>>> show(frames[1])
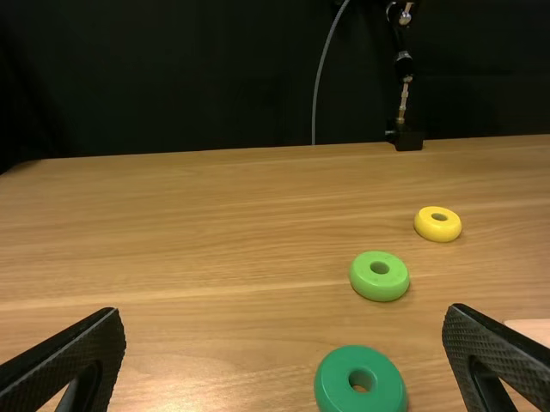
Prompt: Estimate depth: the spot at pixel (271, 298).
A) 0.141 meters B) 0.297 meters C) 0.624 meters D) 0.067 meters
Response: B

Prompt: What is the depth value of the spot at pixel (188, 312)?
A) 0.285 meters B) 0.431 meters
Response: A

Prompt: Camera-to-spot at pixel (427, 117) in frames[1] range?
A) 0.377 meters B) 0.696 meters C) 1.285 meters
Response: B

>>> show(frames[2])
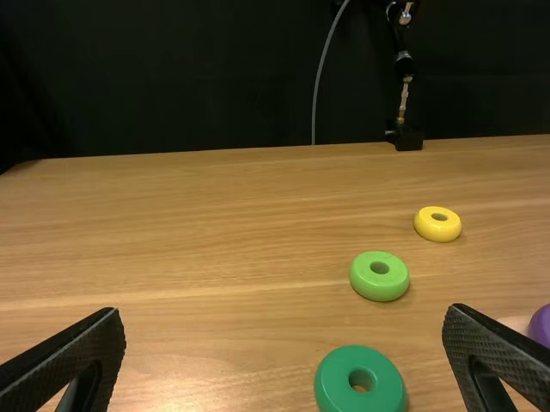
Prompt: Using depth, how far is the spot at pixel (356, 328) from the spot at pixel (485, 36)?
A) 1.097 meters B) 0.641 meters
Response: B

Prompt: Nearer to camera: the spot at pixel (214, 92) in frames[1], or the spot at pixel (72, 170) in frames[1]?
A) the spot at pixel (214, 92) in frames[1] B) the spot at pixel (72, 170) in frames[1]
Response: B

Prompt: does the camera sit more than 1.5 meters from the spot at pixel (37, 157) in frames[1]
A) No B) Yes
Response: A

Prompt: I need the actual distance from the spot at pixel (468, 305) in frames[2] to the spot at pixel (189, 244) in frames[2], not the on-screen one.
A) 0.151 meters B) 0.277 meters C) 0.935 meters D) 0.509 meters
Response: B

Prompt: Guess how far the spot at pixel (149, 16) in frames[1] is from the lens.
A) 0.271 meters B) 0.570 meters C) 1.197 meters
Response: B

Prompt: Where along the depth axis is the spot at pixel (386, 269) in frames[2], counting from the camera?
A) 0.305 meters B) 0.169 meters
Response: A

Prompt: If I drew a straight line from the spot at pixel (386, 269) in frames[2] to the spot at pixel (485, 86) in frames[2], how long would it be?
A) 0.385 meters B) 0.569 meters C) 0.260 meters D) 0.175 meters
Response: B

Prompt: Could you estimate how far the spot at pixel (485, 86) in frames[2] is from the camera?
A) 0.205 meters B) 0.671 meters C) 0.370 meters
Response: B

